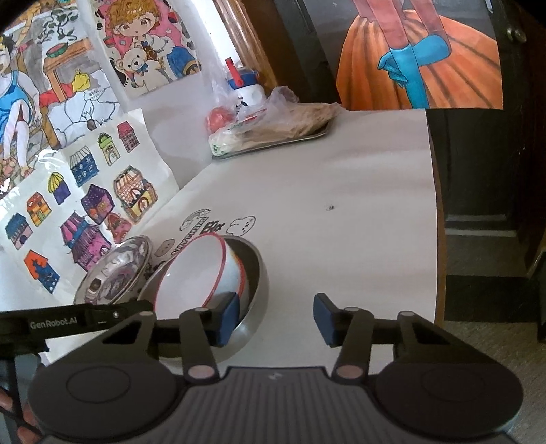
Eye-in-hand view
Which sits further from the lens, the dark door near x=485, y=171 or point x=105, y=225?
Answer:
That's the dark door near x=485, y=171.
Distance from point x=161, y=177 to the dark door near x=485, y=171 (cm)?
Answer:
I get 107.0cm.
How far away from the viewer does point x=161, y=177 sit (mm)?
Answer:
It's 493mm away.
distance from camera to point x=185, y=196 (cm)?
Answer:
Depth: 49.5cm.
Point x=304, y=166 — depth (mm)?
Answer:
The camera is 403mm from point x=304, y=166.
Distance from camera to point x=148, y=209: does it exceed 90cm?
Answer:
nope
